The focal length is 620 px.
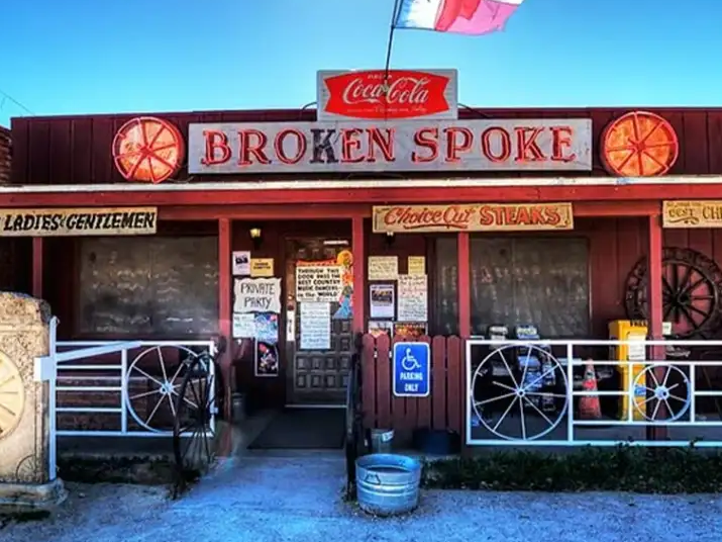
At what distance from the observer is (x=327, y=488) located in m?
4.85

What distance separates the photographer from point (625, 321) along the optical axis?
7.22 m

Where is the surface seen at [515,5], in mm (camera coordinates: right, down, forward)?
(1682, -2886, 6660)

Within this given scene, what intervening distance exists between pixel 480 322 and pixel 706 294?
2.86 meters

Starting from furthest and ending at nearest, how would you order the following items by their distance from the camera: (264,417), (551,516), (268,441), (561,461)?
(264,417) > (268,441) > (561,461) > (551,516)

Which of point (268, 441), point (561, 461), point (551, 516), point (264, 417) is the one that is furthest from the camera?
point (264, 417)

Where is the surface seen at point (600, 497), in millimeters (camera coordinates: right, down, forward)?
(1779, 1674, 4651)

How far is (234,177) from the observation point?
798 centimetres

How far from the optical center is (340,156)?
7578mm

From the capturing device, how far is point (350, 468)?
465 cm

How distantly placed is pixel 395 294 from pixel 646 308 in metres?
3.15

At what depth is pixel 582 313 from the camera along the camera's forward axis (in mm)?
7888

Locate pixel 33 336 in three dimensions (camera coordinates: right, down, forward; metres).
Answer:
(-2.31, 0.46, 4.46)

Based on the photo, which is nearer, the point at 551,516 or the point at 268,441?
the point at 551,516

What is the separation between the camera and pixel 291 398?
8.05m

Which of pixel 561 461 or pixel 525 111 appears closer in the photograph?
pixel 561 461

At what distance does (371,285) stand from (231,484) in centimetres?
357

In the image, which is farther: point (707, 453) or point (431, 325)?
point (431, 325)

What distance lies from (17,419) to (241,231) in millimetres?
4067

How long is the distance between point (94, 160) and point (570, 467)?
6.78 meters

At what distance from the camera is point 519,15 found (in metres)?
7.42

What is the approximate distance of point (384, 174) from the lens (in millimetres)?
7820

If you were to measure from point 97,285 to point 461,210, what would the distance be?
5.05 m
